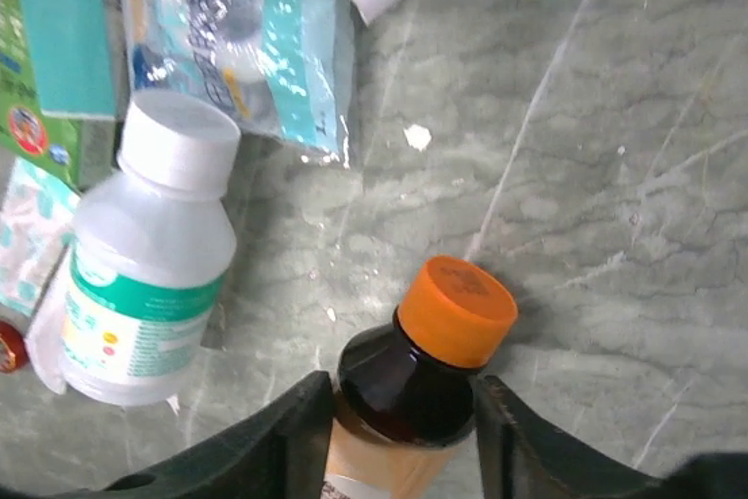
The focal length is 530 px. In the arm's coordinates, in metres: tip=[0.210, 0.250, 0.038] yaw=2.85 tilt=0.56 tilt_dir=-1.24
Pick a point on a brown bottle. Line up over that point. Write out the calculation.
Brown bottle: pixel (407, 371)
Spot straight below the gripper: (414, 380)
Gap right in the picture ≈ 0.002 m
Gap up in the picture ≈ 0.008 m
Picture right, in the arm's axes = (cos(yaw), sin(yaw)) = (cos(2.85), sin(2.85)) = (-0.958, 0.287)
Picture up, in the arm's axes = (-sin(yaw), cos(yaw)) = (-0.287, -0.958)
Move = gap right × picture right + gap up × picture up = 0.002 × (-0.958, 0.287) + 0.008 × (-0.287, -0.958) = (-0.004, -0.007) m
Target = tip + move = (0.210, 0.250) + (-0.004, -0.007) = (0.206, 0.243) m
Distance to move = √((-0.004)² + (-0.007)²) = 0.008 m
Lined up before the move (within 0.02 m)? 0.008 < 0.02, so yes
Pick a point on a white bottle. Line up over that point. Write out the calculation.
White bottle: pixel (154, 235)
Spot straight below the gripper: (414, 380)
Gap right in the picture ≈ -0.074 m
Gap up in the picture ≈ 0.036 m
Picture right, in the arm's axes = (cos(yaw), sin(yaw)) = (cos(2.85), sin(2.85)) = (-0.958, 0.287)
Picture up, in the arm's axes = (-sin(yaw), cos(yaw)) = (-0.287, -0.958)
Move = gap right × picture right + gap up × picture up = -0.074 × (-0.958, 0.287) + 0.036 × (-0.287, -0.958) = (0.061, -0.056) m
Target = tip + move = (0.210, 0.250) + (0.061, -0.056) = (0.271, 0.194) m
Distance to move = √(0.061² + (-0.056)²) = 0.083 m
Lined up before the move (within 0.02 m)? 0.083 ≥ 0.02, so no
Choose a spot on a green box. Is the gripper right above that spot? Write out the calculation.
Green box: pixel (71, 148)
Spot straight below the gripper: (414, 380)
Gap right in the picture ≈ -0.120 m
Gap up in the picture ≈ 0.057 m
Picture right, in the arm's axes = (cos(yaw), sin(yaw)) = (cos(2.85), sin(2.85)) = (-0.958, 0.287)
Picture up, in the arm's axes = (-sin(yaw), cos(yaw)) = (-0.287, -0.958)
Move = gap right × picture right + gap up × picture up = -0.120 × (-0.958, 0.287) + 0.057 × (-0.287, -0.958) = (0.099, -0.089) m
Target = tip + move = (0.210, 0.250) + (0.099, -0.089) = (0.309, 0.161) m
Distance to move = √(0.099² + (-0.089)²) = 0.133 m
Lined up (within 0.02 m)? 0.133 ≥ 0.02, so no
